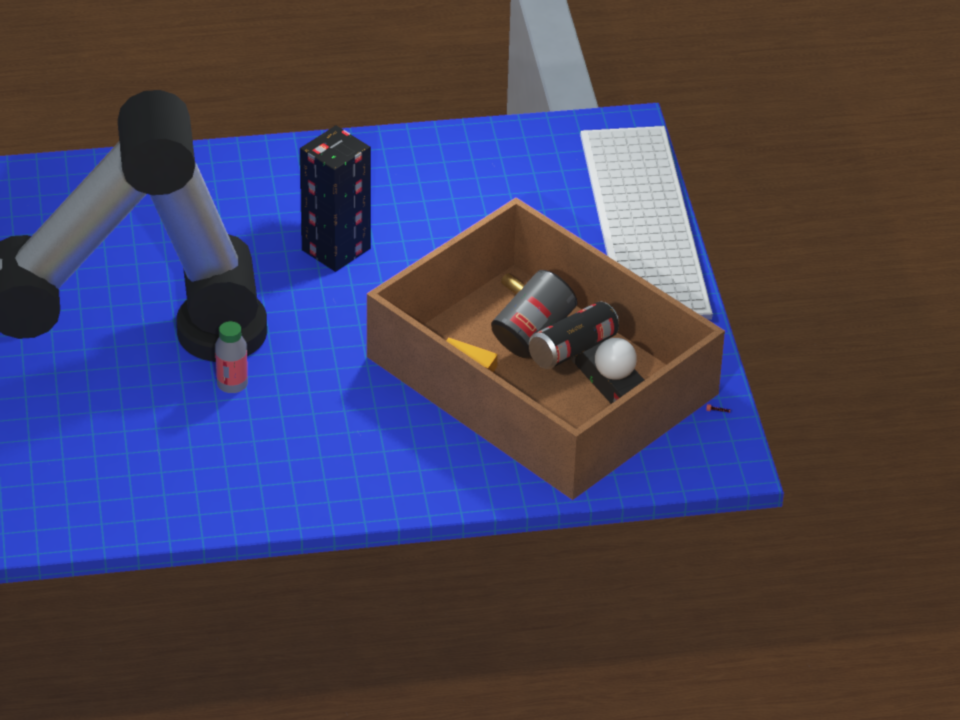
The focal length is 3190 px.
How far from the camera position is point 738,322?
5974 millimetres

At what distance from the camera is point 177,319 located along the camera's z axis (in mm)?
4522

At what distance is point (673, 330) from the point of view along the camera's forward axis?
446.6 centimetres

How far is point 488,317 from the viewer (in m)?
4.583

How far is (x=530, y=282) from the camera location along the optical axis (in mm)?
4490

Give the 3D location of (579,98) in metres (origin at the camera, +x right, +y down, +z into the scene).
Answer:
(0.183, -0.480, 5.862)

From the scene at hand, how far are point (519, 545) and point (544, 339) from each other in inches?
48.76

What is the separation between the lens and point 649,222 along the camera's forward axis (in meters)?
4.725

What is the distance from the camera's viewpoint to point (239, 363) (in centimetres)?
442.7

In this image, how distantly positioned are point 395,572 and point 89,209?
1.364 metres

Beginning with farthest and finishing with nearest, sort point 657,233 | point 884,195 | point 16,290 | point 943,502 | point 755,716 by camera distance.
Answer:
1. point 884,195
2. point 943,502
3. point 755,716
4. point 657,233
5. point 16,290

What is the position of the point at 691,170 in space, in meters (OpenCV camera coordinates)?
(0.418, -0.374, 6.301)

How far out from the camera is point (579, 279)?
456.9 centimetres

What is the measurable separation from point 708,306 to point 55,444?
0.956 m

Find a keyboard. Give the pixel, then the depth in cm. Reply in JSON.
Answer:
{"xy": [645, 211], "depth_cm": 474.3}

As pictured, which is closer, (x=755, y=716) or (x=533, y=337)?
(x=533, y=337)

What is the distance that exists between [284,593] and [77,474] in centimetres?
115.1

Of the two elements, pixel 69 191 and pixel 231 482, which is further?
pixel 69 191
